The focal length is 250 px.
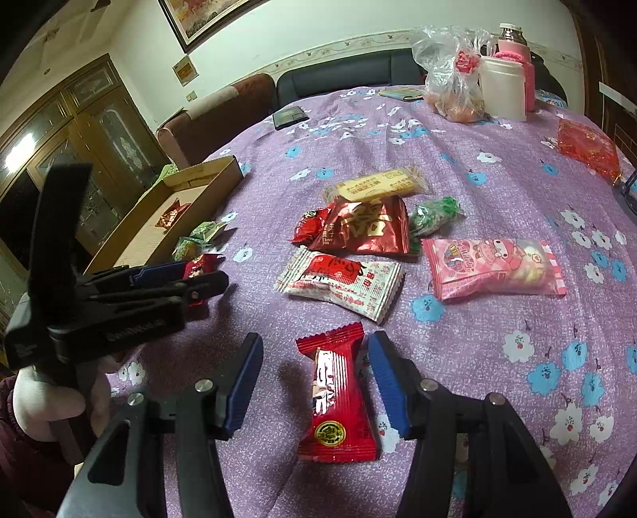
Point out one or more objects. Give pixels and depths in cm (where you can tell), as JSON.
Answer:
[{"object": "clear plastic bag", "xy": [450, 72]}, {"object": "large red foil bag", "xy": [366, 231], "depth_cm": 15.8}, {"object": "pink packet", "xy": [492, 267], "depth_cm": 10.9}, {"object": "white jar", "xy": [504, 86]}, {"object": "yellow bar", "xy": [376, 187], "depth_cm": 19.7}]

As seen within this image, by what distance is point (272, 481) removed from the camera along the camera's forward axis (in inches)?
3.55

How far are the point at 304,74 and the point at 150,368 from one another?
69.18 inches

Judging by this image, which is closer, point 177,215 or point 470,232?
point 470,232

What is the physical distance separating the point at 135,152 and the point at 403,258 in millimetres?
3531

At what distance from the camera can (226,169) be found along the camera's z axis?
292mm

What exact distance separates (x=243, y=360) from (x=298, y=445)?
0.169ft

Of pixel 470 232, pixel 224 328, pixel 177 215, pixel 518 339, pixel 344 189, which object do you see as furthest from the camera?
pixel 177 215

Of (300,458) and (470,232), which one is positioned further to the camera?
(470,232)

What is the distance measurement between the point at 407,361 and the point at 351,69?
1.600 m

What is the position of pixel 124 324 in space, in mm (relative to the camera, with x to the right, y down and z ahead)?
(-95, 25, 93)

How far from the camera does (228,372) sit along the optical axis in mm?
83

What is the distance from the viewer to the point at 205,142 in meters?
1.207

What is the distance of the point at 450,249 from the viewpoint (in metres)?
0.130

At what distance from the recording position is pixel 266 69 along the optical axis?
1407mm

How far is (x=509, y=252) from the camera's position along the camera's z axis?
10.8 cm

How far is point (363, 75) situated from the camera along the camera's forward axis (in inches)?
41.53

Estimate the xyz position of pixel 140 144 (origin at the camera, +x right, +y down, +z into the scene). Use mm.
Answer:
(-2282, -1700, 2250)
